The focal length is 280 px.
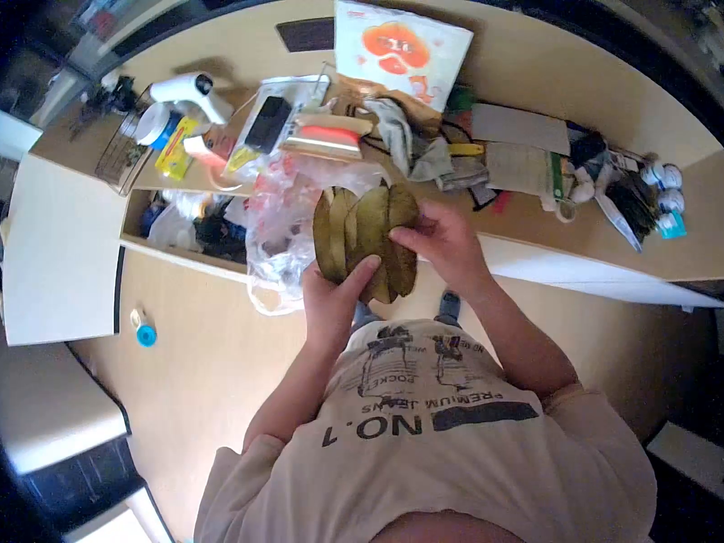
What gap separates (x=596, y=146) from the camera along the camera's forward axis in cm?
42.6

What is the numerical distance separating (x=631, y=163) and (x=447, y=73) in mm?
551

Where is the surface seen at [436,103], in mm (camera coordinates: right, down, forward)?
(119, -280, 392)

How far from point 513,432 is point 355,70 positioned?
1.900 feet

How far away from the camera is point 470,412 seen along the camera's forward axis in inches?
9.47

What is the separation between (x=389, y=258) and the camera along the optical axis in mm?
316

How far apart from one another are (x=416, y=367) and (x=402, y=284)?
0.360ft

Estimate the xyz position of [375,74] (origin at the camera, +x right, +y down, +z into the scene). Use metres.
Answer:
(0.016, -0.351, 0.408)

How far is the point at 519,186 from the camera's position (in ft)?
1.544

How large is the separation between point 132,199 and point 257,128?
0.704 meters

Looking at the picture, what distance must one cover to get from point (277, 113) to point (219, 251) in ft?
1.332

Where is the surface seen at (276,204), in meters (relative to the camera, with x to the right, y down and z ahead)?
(-0.170, -0.130, 0.518)

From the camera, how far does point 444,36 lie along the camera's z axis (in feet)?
0.904

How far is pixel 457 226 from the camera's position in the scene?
0.303m

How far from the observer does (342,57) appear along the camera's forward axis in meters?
0.394

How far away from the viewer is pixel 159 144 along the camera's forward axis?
0.600 meters

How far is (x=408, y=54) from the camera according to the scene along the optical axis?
1.103ft
